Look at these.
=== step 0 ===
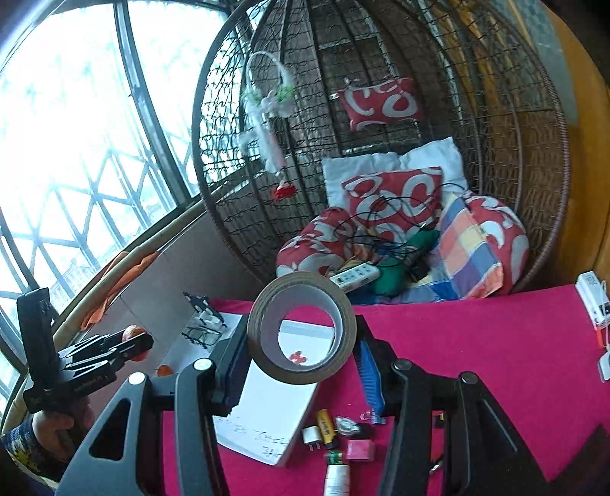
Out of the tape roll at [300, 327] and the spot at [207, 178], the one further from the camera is the spot at [207, 178].
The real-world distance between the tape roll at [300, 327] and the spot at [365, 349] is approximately 0.409 metres.
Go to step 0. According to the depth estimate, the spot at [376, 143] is 0.853 metres from the camera.
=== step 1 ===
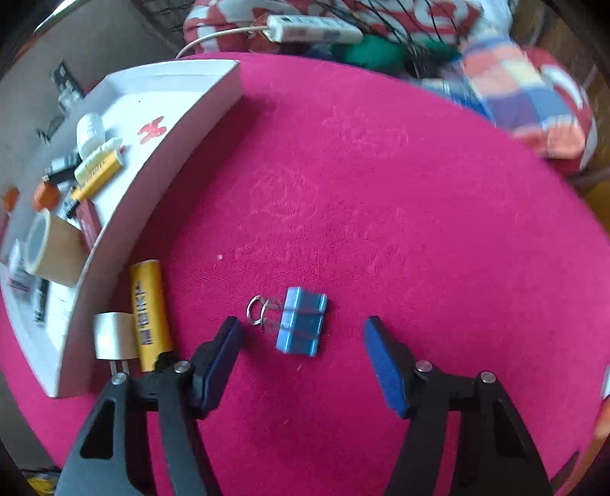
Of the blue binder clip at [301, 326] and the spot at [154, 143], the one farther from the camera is the spot at [154, 143].
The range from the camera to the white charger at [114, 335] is 0.092 metres.
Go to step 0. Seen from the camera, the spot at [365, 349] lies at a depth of 0.088 metres.
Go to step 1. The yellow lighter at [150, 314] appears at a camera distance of 0.105 metres.
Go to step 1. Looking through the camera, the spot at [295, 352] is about 0.104 metres away.
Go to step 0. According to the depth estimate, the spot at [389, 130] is 0.810 metres from the camera.
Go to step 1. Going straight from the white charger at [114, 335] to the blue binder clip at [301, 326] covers 0.104 metres.
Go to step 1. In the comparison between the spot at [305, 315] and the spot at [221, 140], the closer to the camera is the spot at [305, 315].
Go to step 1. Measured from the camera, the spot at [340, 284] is 0.122 metres away.
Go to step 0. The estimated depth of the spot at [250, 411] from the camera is 0.331 metres.
